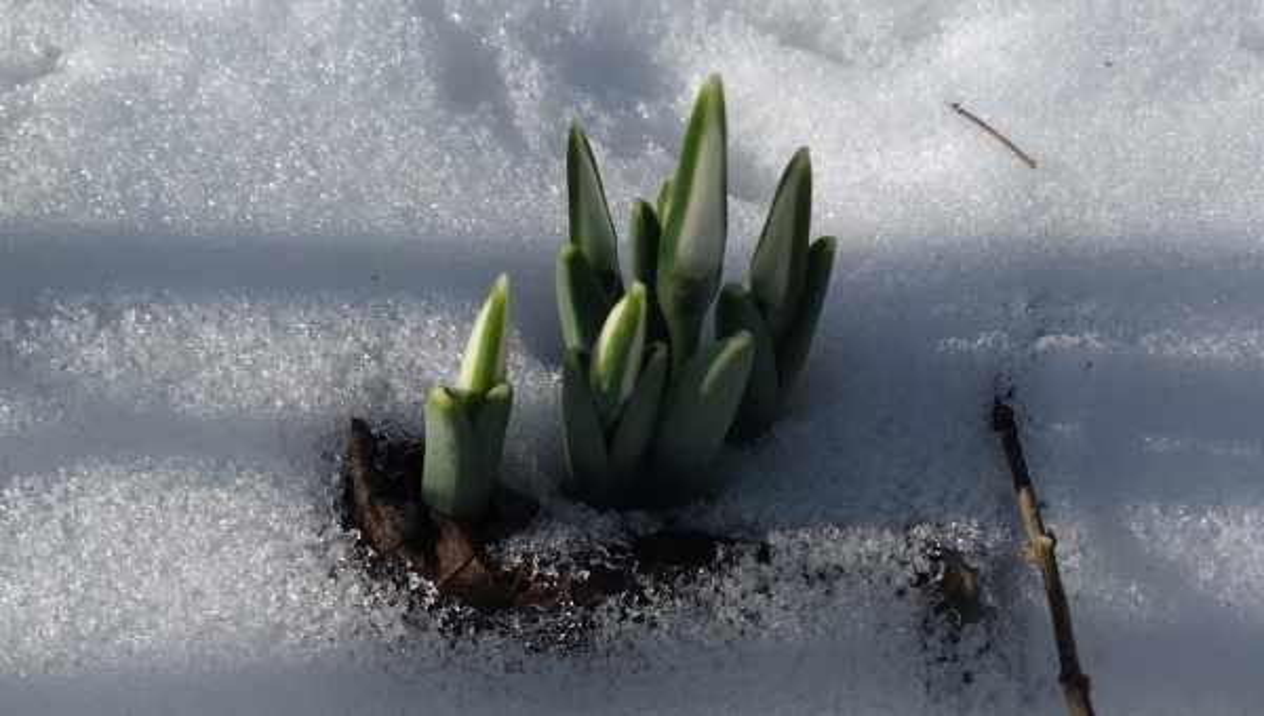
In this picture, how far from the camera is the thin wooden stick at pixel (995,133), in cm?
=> ~48.8 cm
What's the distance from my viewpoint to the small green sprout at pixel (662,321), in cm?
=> ~41.1 cm
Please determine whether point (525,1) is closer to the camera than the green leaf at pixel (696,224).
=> Nope
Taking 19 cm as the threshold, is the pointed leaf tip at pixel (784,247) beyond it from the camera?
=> Yep
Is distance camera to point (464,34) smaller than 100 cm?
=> Yep
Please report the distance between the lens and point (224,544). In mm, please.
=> ~410 mm
